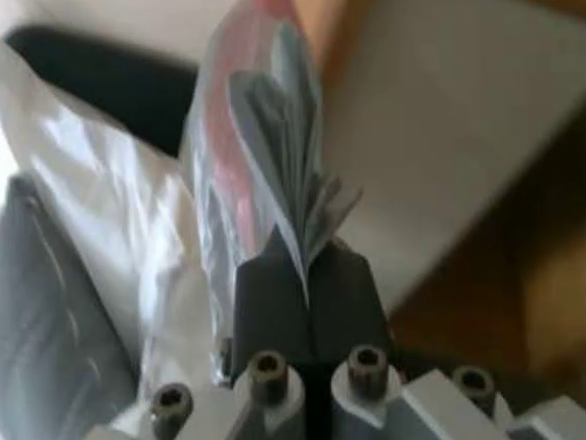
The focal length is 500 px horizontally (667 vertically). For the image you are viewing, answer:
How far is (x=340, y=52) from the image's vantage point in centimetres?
26.1

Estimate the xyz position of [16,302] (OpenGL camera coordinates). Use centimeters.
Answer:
(-38.8, -8.7, -67.7)

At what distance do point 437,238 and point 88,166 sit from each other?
510 mm

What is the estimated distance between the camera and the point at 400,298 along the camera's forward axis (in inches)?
20.01

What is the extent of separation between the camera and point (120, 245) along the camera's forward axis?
27.73 inches

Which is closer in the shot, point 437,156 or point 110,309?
point 437,156

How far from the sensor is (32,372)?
2.150ft

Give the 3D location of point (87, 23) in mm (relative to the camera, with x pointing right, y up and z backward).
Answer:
(-310, 223, -723)

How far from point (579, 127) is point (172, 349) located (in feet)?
1.693

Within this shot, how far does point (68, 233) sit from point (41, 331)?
0.367ft

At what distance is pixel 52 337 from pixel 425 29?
59.2 centimetres

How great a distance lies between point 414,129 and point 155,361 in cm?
40.4

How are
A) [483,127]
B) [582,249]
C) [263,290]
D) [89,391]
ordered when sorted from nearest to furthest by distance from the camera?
[263,290]
[483,127]
[582,249]
[89,391]

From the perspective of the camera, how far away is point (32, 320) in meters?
0.669

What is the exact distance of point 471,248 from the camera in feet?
2.173

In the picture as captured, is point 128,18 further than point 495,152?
Yes

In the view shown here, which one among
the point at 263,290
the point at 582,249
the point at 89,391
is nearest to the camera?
the point at 263,290

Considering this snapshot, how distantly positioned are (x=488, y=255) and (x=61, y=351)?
57.5 centimetres

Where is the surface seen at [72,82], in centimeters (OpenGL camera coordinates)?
(-34.2, 16.0, -74.2)

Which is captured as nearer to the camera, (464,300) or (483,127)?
(483,127)

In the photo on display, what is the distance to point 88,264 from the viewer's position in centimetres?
71.8

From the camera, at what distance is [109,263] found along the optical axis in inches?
28.00

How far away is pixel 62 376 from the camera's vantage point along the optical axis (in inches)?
25.68
